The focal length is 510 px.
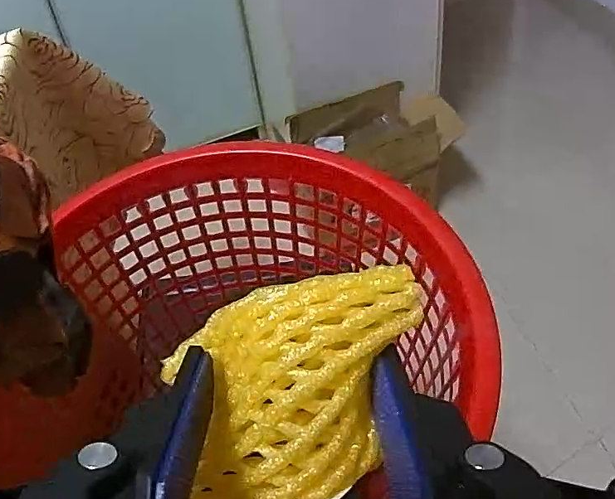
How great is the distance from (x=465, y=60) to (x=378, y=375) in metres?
1.60

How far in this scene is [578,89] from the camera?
1.37m

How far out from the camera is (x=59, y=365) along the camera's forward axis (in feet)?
0.43

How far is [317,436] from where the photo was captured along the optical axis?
0.352 feet

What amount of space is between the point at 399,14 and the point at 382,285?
2.867ft

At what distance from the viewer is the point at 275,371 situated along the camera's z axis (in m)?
0.11

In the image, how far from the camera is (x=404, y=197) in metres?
0.21

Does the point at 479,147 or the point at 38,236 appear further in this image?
the point at 479,147

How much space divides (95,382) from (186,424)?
18.8cm

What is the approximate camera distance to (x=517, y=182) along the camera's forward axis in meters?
1.13

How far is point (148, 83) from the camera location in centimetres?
105.1

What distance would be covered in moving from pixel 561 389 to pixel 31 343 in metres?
0.90

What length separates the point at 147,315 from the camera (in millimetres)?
270

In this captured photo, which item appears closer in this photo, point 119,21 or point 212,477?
point 212,477

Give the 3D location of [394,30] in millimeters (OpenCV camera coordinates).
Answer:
(165, -409, 885)

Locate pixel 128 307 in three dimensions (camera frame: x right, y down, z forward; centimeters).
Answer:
(-9.5, 3.2, 26.0)

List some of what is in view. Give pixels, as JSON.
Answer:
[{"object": "red mesh basket", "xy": [262, 157]}, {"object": "yellow foam net", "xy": [296, 380]}]

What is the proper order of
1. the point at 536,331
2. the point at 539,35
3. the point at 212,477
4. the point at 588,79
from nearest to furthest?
1. the point at 212,477
2. the point at 536,331
3. the point at 588,79
4. the point at 539,35
